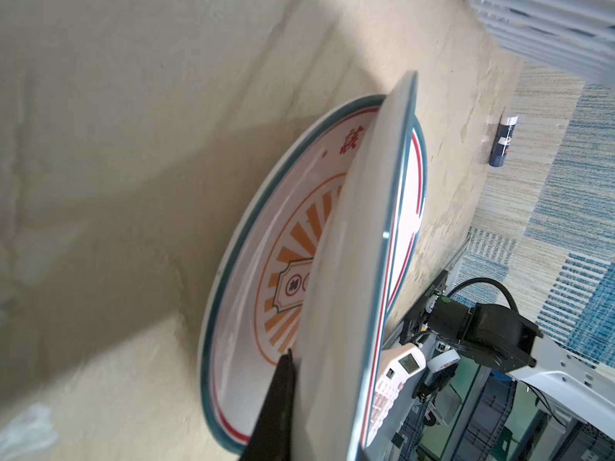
Check whether point x=268, y=272 lies at a greater depth than point x=75, y=304. True or false?
Answer:
true
What's the spatial distance between point x=107, y=22 and point x=172, y=445? No need to be exact.
Answer:
~157 mm
Given point x=104, y=388 and point x=77, y=52, return the one closer to the camera.
Answer:
point x=77, y=52
quick q: point x=37, y=186 farther from cam than point x=172, y=445? True or false?
Answer:
false
